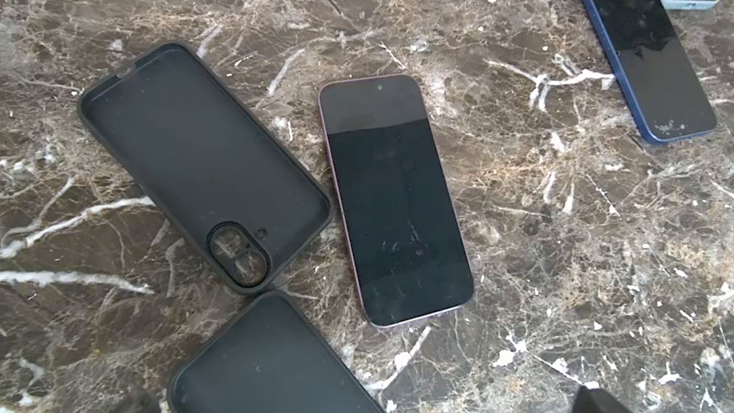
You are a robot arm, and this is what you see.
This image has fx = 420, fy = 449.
**Question:** On a slide of this picture viewed from its reverse side, which way from the blue-edged phone at (659, 82) is the maroon-edged phone at (412, 272), left or right? Format: JSON
**Answer:** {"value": "right"}

**Question:** To touch the blue-edged phone at (659, 82) and then the maroon-edged phone at (412, 272), should the gripper travel to the left or right? Format: JSON
**Answer:** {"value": "left"}

**Question:** If you cropped rows off the bottom of the photo one at a time, which of the maroon-edged phone at (412, 272) or the blue-edged phone at (659, 82) would disappear first? Format: JSON
**Answer:** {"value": "the maroon-edged phone"}

